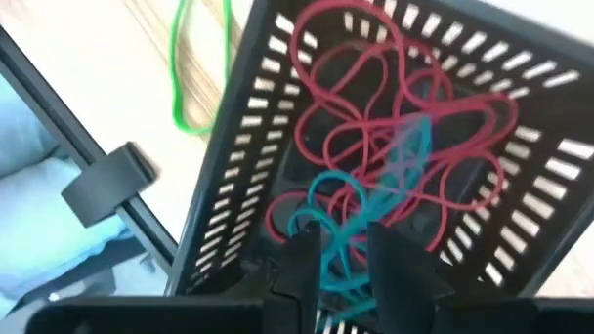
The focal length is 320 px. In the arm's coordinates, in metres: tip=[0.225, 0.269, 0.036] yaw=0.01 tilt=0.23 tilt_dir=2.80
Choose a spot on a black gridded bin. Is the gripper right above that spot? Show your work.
Black gridded bin: at (506, 243)
Going straight down, the gripper lands at: (355, 194)
Offset right in the image ≈ 0.057 m
Offset up in the image ≈ -0.006 m
Image right, in the arm's axes = (cos(yaw), sin(yaw)) = (cos(0.01), sin(0.01)) = (1.000, 0.010)
Image up, in the arm's axes = (-sin(yaw), cos(yaw)) = (-0.010, 1.000)
Move = offset right · image right + offset up · image up = 0.057 · (1.000, 0.010) + (-0.006) · (-0.010, 1.000) = (0.057, -0.005) m
Goal = tip + move = (0.225, 0.269) + (0.057, -0.005) = (0.282, 0.264) m
Length of the move = √(0.057² + (-0.005)²) = 0.057 m
Lined up (within 0.02 m)? 0.057 ≥ 0.02, so no
